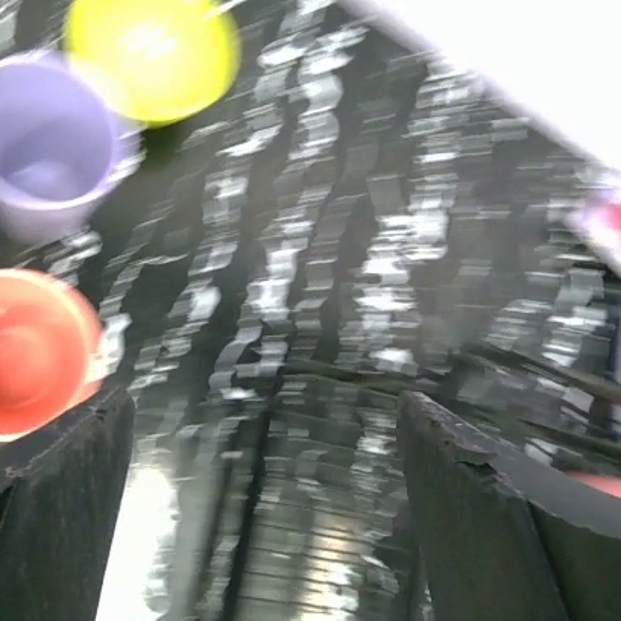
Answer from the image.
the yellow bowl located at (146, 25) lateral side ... left
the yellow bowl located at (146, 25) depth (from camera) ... 452 mm
